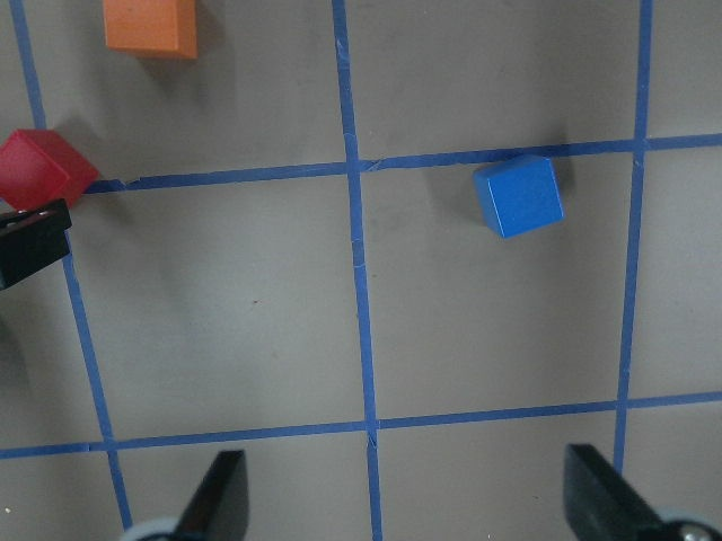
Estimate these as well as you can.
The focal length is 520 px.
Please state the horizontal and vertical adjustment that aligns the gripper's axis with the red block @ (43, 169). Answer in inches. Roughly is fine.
10 inches to the left, 4 inches up.

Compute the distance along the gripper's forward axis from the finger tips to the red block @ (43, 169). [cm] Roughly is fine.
23 centimeters.

